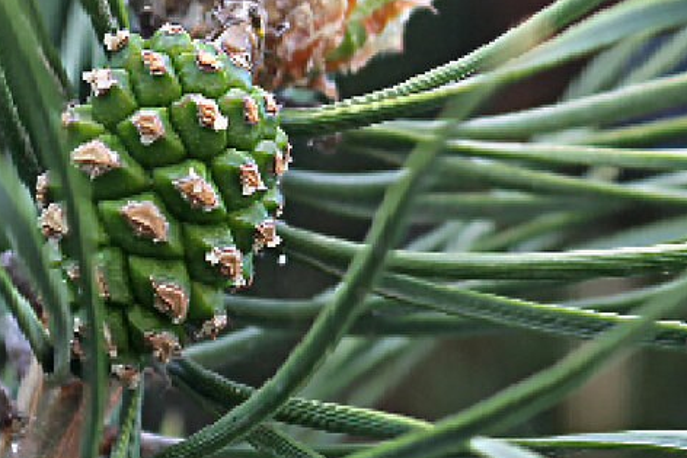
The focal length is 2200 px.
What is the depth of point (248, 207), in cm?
17.9
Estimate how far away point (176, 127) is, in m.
0.175
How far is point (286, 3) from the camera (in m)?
0.199
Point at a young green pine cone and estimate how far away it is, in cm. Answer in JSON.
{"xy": [168, 185], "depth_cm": 17.4}
